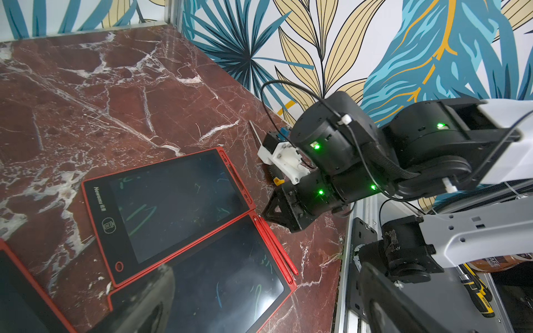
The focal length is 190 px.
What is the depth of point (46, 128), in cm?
27.3
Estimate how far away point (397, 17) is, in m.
0.398
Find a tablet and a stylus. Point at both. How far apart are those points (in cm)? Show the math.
Tablet: at (158, 206), depth: about 28.5 cm
Stylus: at (284, 253), depth: about 34.0 cm
Difference in the image plane: about 21.8 cm
Depth difference = 34.0 - 28.5 = 5.5 cm
Distance = sqrt(difference in the image plane^2 + depth difference^2) = sqrt(21.8^2 + 5.5^2) = 22.5 cm
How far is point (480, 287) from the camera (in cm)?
52.4
